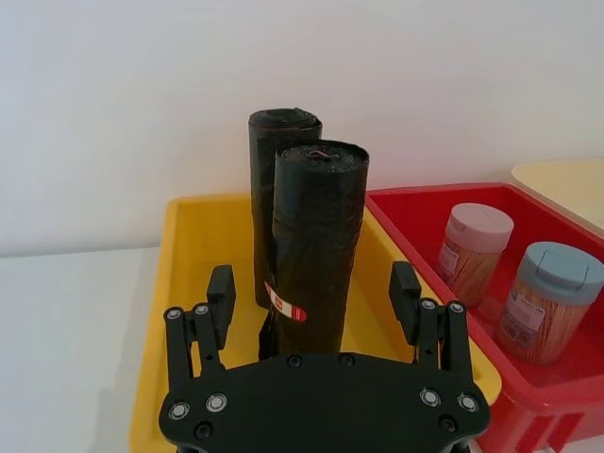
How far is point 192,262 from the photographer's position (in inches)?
15.00

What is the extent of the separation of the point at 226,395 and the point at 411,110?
35.6 centimetres

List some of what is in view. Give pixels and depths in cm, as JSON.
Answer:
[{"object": "bag", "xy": [316, 226], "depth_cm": 18.9}]

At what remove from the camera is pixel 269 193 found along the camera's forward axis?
259 millimetres

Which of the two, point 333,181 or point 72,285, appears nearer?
point 333,181

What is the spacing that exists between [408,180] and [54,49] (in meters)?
0.364

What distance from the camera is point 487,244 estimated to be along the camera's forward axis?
1.011 ft

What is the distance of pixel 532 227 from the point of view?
387mm

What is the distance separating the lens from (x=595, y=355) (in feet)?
0.970

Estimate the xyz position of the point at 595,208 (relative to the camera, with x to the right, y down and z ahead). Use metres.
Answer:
(0.403, -0.027, 0.502)

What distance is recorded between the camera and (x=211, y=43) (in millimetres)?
321

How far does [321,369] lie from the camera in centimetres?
11.6

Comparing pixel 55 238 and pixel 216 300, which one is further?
pixel 55 238

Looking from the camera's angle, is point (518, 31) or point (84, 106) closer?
point (84, 106)

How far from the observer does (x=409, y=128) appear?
1.310 feet

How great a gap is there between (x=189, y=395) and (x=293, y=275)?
0.348 feet

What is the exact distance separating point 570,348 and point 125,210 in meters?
0.440

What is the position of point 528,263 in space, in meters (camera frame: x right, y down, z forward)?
(0.166, 0.026, 0.270)
